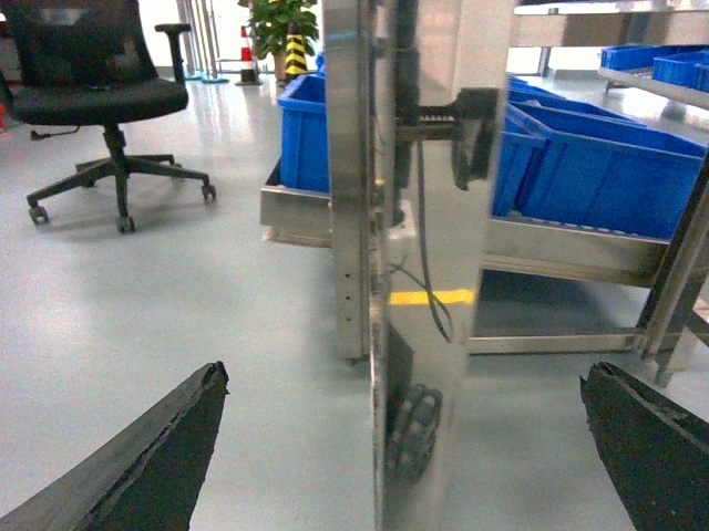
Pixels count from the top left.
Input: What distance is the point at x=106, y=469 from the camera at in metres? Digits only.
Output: 0.068
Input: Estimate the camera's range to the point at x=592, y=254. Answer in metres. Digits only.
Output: 0.858
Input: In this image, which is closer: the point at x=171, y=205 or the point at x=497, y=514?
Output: point at x=497, y=514
